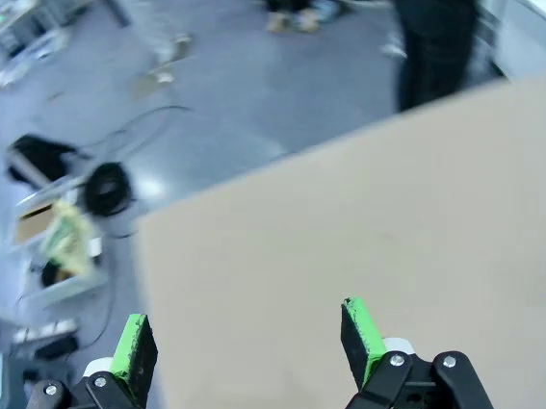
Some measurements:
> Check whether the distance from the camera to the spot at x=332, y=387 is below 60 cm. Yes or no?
yes
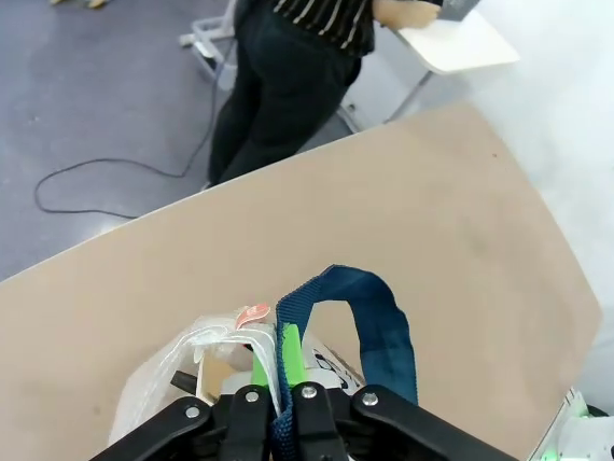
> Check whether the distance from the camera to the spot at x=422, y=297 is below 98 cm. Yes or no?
yes
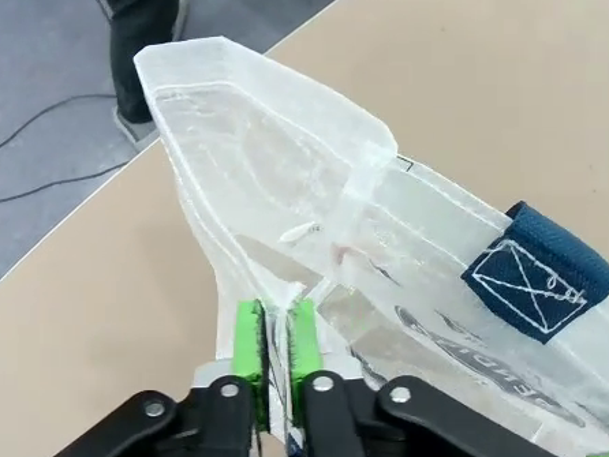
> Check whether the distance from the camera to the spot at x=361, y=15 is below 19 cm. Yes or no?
no
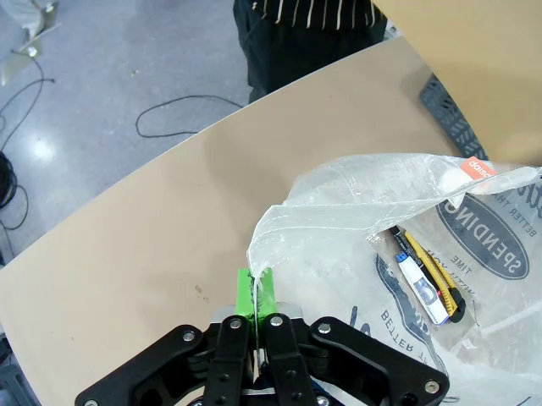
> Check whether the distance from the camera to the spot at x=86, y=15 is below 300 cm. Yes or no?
yes
